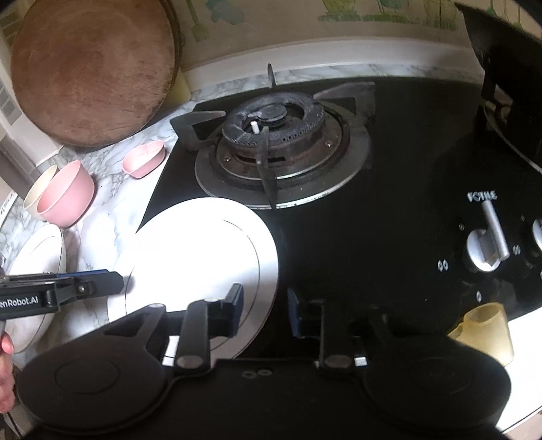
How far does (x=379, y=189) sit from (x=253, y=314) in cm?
15.4

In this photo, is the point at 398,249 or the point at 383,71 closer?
the point at 398,249

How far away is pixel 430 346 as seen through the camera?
5.5cm

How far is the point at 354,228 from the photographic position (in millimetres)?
194

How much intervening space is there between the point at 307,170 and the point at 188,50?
403 mm

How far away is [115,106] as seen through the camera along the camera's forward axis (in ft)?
1.21

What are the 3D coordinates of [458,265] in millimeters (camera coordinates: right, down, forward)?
(148, 27, 151)

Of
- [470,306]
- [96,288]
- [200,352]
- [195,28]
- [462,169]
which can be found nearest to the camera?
[200,352]

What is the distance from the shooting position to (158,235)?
0.22 m

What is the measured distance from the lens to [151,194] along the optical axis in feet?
0.98

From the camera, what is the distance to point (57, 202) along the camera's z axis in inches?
10.51

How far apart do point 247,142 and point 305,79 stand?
0.857 feet

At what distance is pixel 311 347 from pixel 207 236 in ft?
0.41

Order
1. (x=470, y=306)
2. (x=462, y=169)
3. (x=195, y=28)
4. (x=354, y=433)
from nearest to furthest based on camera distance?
(x=354, y=433)
(x=470, y=306)
(x=462, y=169)
(x=195, y=28)

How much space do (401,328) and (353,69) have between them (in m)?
0.48

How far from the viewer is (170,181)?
11.50 inches

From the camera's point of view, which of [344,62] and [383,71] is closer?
[383,71]

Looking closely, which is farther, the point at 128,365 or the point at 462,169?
the point at 462,169

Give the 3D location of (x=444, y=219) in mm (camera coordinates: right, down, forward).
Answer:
(153, -9, 176)

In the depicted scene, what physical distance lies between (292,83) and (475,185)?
0.32m

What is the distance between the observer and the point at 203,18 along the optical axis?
344mm

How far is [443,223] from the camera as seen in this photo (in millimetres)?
174

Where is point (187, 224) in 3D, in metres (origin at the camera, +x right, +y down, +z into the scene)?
(-0.072, -0.005, 0.223)
